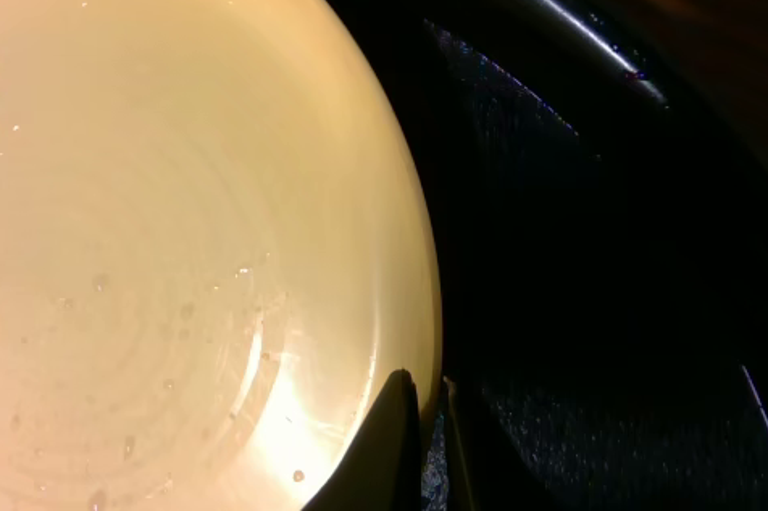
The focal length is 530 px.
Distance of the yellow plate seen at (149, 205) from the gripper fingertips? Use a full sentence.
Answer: The yellow plate seen at (149, 205) is located 7.5 cm from the end effector's fingertips.
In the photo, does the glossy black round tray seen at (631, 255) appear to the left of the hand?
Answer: No.
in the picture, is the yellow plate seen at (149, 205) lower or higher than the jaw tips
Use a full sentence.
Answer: The yellow plate seen at (149, 205) is higher in the picture.
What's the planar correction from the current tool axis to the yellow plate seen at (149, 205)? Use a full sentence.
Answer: The in-plane displacement from the gripper axis to the yellow plate seen at (149, 205) amounts to 6.0 cm left and 2.5 cm up.
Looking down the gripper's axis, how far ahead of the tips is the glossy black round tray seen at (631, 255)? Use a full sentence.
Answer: The remaining forward travel before the fingers are even with the glossy black round tray seen at (631, 255) is 2.3 cm.
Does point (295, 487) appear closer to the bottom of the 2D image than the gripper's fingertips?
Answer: Yes.
